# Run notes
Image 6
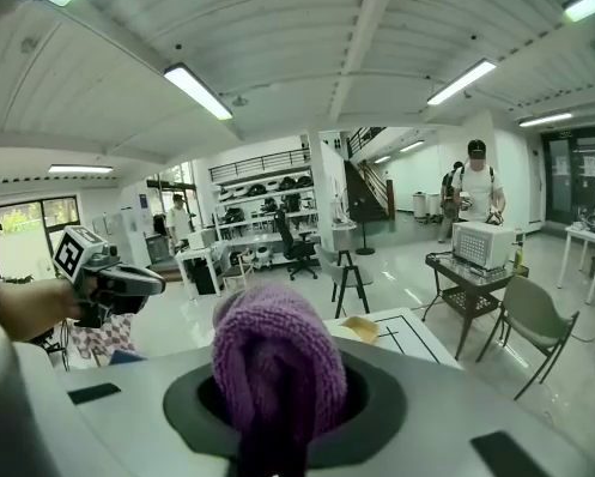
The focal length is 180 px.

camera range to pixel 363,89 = 2.54 m
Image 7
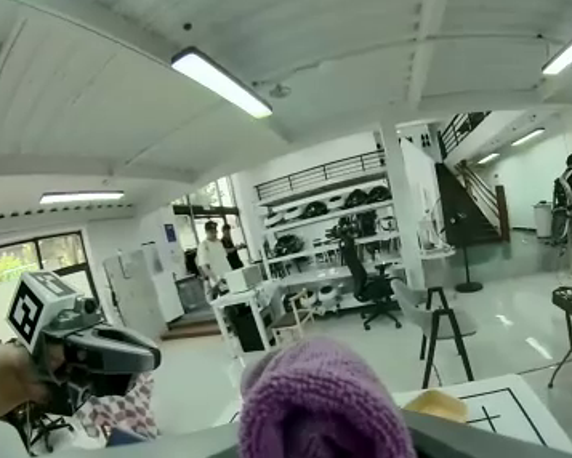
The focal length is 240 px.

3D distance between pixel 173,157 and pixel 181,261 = 3.37 m
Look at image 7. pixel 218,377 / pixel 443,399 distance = 2.87 m
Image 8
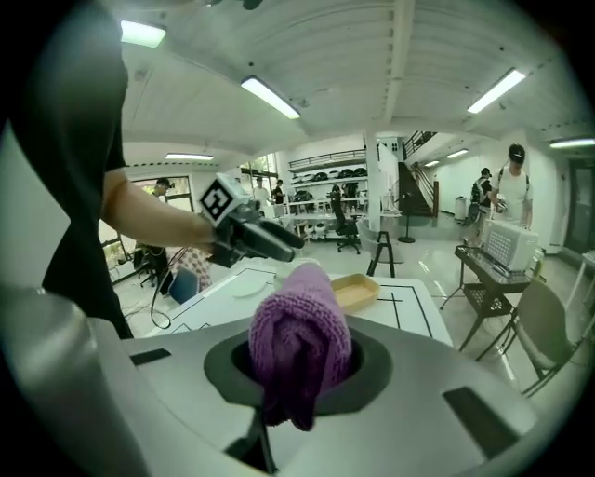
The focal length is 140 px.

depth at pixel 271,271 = 0.65 m
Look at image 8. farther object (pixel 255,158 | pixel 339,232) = pixel 255,158
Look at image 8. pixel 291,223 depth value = 3.65 m
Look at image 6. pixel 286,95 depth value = 2.54 m
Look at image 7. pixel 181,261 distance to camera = 6.47 m
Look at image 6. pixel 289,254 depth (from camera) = 3.19 m
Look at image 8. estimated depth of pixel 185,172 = 3.90 m
